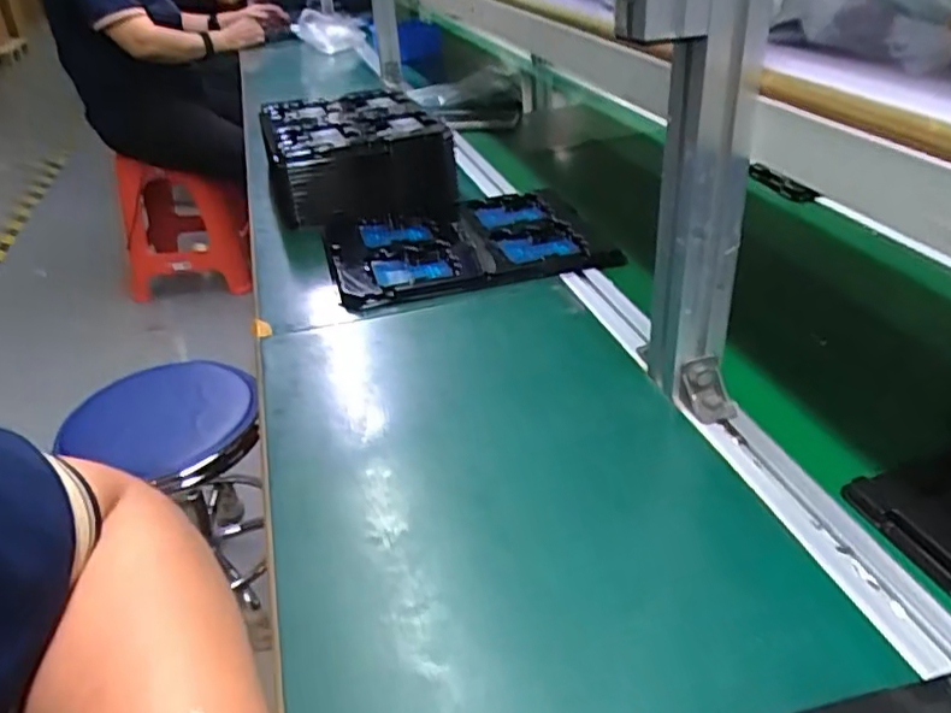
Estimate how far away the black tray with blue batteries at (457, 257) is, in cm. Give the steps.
Endpoints: (332, 279), (602, 234)
Physical span ≈ 30.3 cm
Span in the image = √((602 − 332)² + (279 − 234)²) = 274 px
Focal length ≈ 730 px
Distance from the camera = focal length × physical span / span in the image = 730 × 30.3 / 274 = 80.7 cm
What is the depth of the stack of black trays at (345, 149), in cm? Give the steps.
Endpoints: (265, 156), (454, 156)
Physical span ≈ 25.6 cm
Span in the image = 454 − 265 = 189 px
Distance from the camera = focal length × physical span / span in the image = 730 × 25.6 / 189 = 98.9 cm
